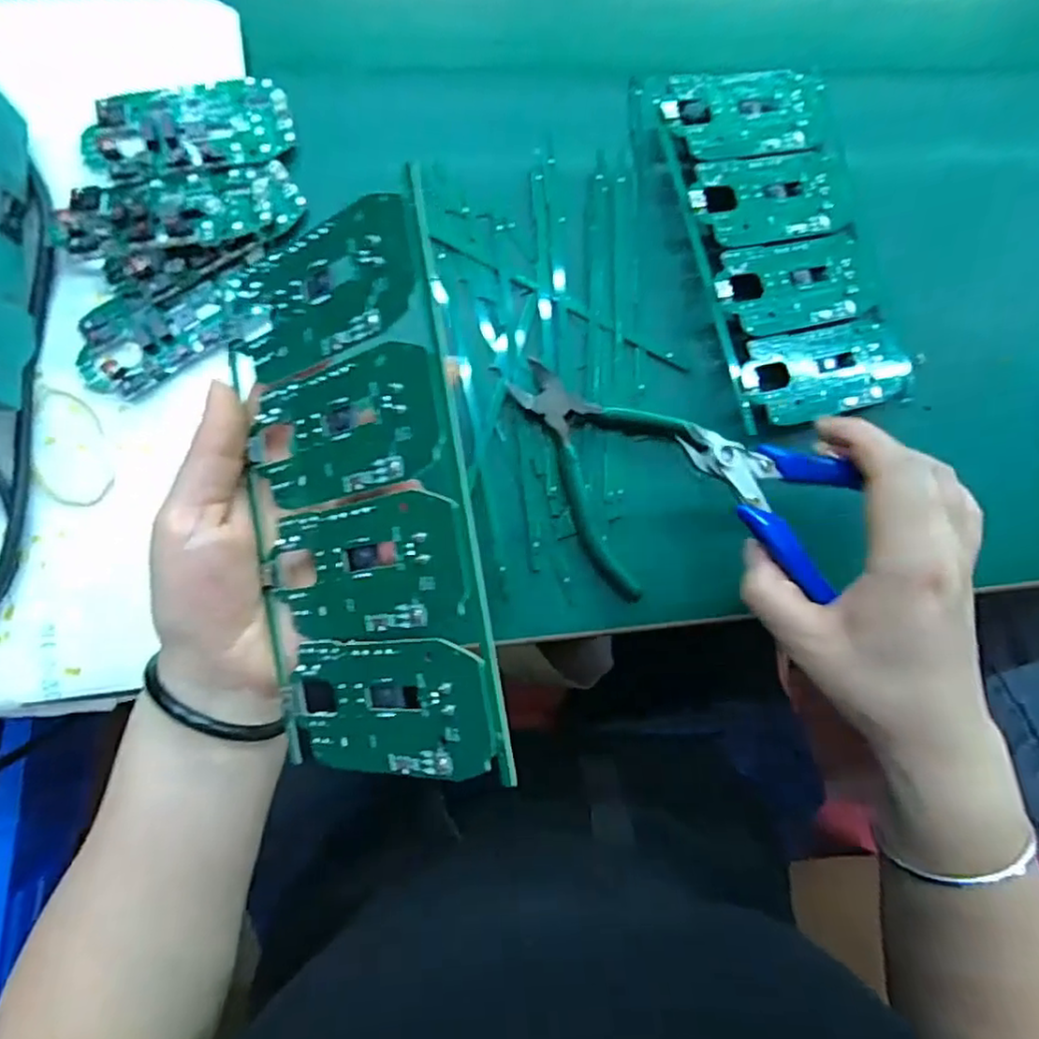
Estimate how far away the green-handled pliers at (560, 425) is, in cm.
32.8
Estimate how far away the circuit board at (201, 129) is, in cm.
31.6
